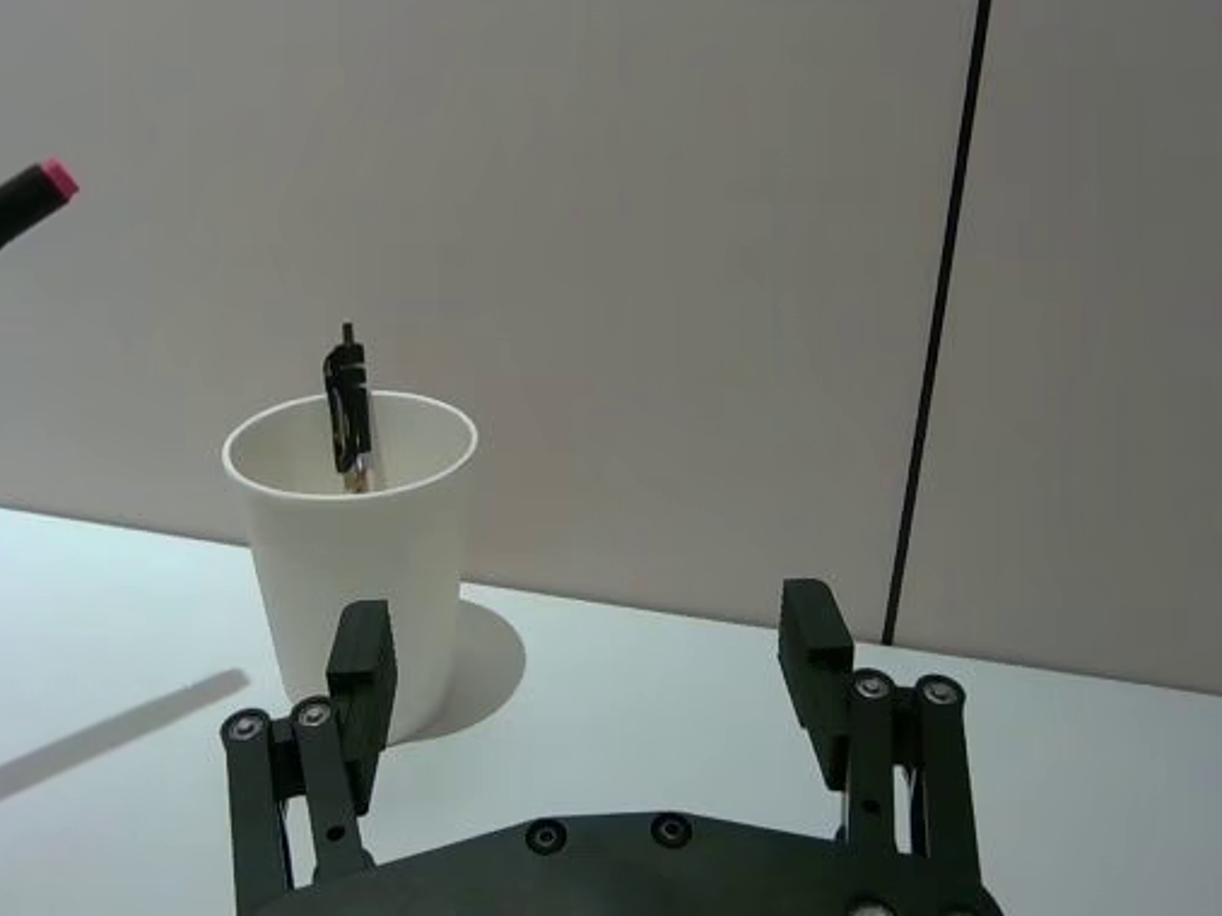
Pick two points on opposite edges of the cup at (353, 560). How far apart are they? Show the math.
True size ≈ 7.2 cm
Endpoints: (251, 550), (459, 572)
Size in pixels = √((459 − 251)² + (572 − 550)²) = 209 px
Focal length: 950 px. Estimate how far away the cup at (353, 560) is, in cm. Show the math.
Depth = focal length × true size ÷ size in pixels = 950 × 7.2 ÷ 209 = 32.7 cm
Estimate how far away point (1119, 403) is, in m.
0.347
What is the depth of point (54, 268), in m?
0.456
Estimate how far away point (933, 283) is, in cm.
35.0
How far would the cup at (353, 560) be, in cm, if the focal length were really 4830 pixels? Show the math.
Depth = focal length × true size ÷ size in pixels = 4830 × 7.2 ÷ 209 = 166.4 cm
